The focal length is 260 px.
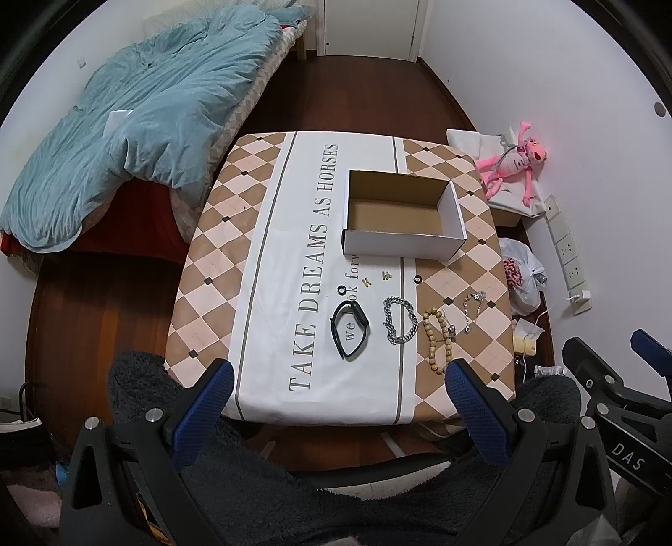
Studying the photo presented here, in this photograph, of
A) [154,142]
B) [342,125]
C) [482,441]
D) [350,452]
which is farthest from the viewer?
[342,125]

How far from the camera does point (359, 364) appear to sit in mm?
341

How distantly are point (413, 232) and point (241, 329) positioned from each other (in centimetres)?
31.5

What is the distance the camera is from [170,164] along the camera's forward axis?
389 mm

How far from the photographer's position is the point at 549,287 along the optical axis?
72.7 cm

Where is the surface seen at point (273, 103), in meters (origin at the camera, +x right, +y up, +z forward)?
(-0.413, 1.163, 1.307)

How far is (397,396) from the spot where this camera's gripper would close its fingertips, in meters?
0.241

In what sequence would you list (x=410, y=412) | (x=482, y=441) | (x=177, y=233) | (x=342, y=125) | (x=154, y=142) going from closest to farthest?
(x=482, y=441), (x=410, y=412), (x=154, y=142), (x=177, y=233), (x=342, y=125)

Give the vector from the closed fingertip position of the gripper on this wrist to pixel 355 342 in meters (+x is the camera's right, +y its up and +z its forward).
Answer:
(0.025, -0.045, 0.221)

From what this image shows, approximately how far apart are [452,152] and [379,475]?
2.184 ft

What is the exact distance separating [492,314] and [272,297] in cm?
35.1

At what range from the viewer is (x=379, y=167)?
47.5cm

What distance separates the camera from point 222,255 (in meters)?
0.399

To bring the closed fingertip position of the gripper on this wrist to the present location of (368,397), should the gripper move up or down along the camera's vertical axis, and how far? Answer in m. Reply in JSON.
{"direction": "down", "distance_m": 0.116}

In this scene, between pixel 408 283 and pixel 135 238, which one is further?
pixel 135 238

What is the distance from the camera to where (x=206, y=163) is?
45.8 cm

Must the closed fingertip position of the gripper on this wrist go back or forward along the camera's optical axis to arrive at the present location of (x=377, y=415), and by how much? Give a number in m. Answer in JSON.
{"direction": "forward", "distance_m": 0.185}

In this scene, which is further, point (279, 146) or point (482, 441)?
point (279, 146)

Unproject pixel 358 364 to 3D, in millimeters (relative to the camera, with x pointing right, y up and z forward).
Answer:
(27, -108, 341)

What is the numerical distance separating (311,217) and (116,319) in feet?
3.222

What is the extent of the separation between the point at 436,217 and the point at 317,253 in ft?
0.727

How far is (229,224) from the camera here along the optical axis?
0.421m

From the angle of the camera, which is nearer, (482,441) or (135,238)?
(482,441)

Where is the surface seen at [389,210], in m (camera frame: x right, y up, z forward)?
(0.091, 0.132, 0.433)

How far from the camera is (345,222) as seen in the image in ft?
1.114

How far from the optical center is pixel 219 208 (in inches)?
17.07

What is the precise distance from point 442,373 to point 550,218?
0.826 m
